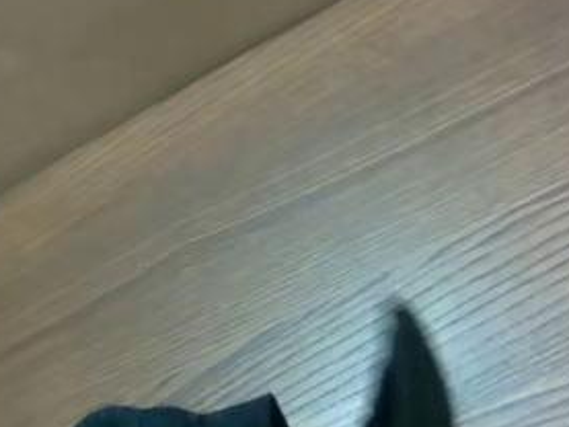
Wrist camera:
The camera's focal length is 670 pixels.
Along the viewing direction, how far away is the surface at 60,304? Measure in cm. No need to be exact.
59 cm

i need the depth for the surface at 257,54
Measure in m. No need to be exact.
0.64 m

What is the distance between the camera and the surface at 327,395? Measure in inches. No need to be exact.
20 in

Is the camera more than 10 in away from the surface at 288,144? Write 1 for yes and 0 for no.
1

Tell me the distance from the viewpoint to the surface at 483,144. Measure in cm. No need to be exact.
55 cm

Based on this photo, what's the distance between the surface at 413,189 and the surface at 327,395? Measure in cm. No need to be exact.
18 cm

